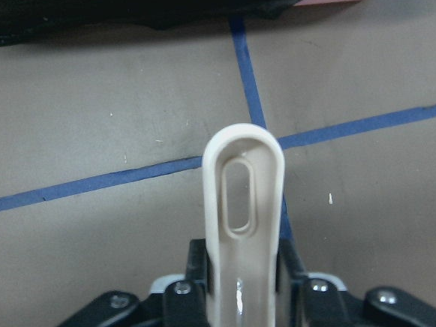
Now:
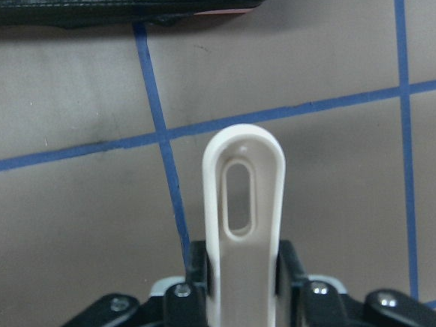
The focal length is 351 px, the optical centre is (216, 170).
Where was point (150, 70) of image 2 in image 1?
[250, 71]
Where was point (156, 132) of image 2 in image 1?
hidden
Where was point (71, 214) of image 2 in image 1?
[151, 251]
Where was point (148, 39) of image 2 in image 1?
[248, 36]
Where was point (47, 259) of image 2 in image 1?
hidden
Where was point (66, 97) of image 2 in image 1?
[151, 106]
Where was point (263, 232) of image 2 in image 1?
moved
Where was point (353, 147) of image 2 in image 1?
out of view
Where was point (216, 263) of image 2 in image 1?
moved
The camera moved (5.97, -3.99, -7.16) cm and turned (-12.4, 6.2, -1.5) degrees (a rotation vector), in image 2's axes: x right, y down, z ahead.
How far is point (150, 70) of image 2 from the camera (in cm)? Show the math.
Match in image 1: (250, 71)
Lens distortion: small
Without the rotation = (250, 71) rotated by (12.4, -6.2, 1.5) degrees = (217, -17)
Shift in y = -17 - 70 = -87 px
Pixels from centre = -17 - 170 = -187 px
Depth = (focal length * move down - pixels from centre * move ahead) / shift = (351 * (-3.99) - (-187) * (-7.16)) / (-87) = (-1400.49 - 1338.92) / (-87) = -2739.41 / (-87) = 31.5 cm
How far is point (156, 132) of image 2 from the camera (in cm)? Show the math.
Match in image 1: hidden, so can't triangulate
Depth ~ 32.8 cm
